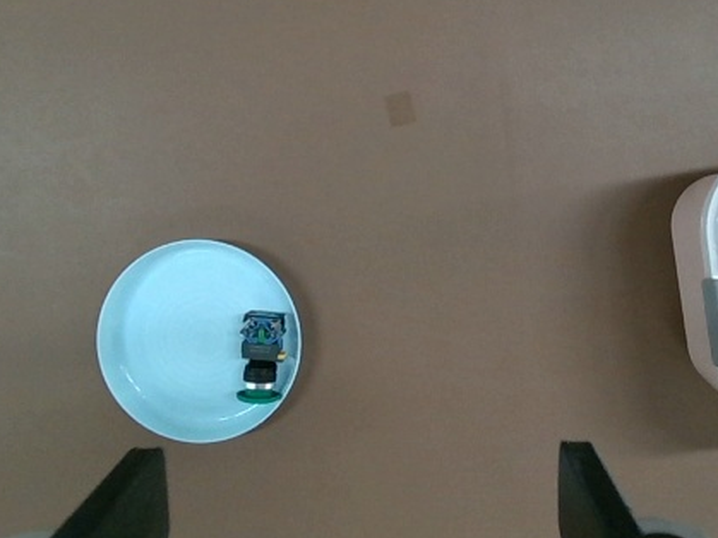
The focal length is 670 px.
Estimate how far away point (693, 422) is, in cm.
60.7
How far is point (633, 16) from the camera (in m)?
0.60
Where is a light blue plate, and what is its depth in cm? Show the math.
Position in the image: (175, 307)
Opposite edges: (198, 240), (198, 442)
Apparent span = 442 - 240 = 202 px
True span: about 18.3 cm
Depth = focal length * true span / apparent span = 670 * 18.3 / 202 = 60.7 cm
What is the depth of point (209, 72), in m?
0.60
